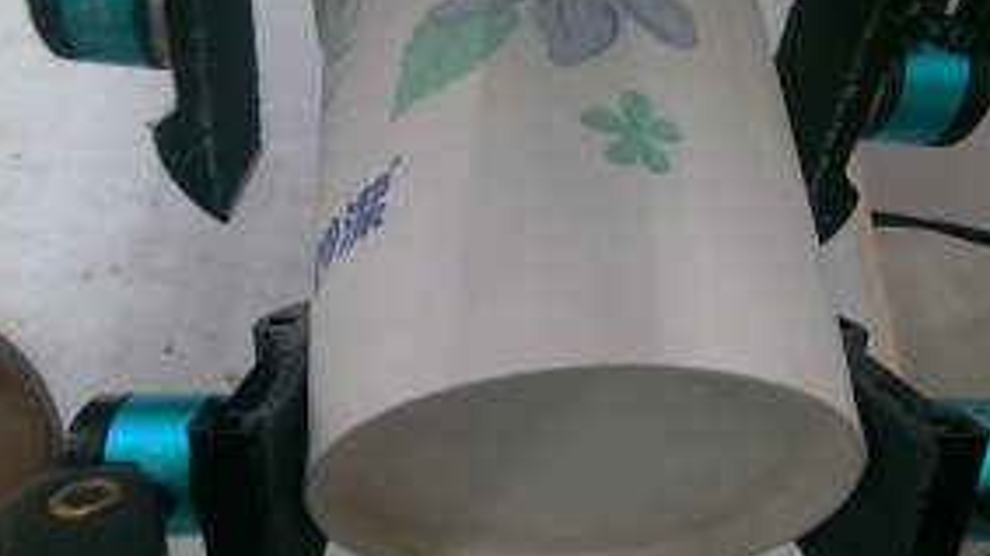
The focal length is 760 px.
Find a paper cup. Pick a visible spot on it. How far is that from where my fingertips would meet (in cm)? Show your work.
Where the fingertips would meet: at (547, 396), depth ≈ 11.4 cm
Paper cup: at (495, 110), depth ≈ 5.9 cm
Forward = object depth − fingertip depth = 5.9 − 11.4 = -5.5 cm
Right of the fingertips ≈ -0.9 cm
Down from the fingertips ≈ -2.6 cm
Distance = √(forward² + right² + down²) = √((-5.5)² + (-0.9)² + (-2.6)²) = 6.1 cm
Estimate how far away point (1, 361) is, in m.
0.173
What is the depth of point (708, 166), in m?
0.060
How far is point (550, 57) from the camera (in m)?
0.060
